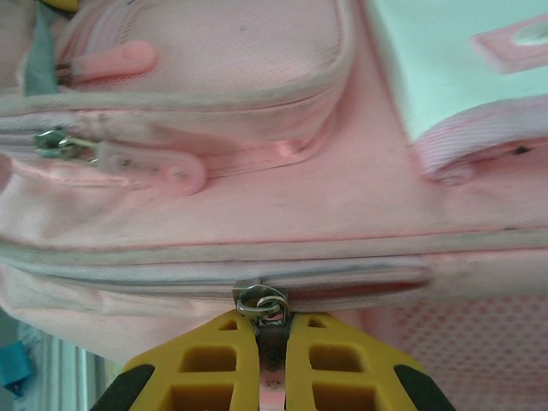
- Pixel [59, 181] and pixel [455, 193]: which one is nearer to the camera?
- Between pixel [59, 181] and pixel [455, 193], the one closer to the camera is pixel [455, 193].
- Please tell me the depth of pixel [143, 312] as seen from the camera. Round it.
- Pixel [143, 312] lies at roughly 10 centimetres from the camera.
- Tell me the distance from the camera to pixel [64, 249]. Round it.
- The scene depth at pixel [64, 249] is 10 centimetres.
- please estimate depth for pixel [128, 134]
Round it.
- Along the camera's viewing axis, pixel [128, 134] is 10 centimetres out.
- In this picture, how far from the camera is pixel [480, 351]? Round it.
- Pixel [480, 351] appears at a camera distance of 10 centimetres.
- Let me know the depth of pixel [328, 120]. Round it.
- In camera coordinates, pixel [328, 120] has a depth of 11 centimetres.
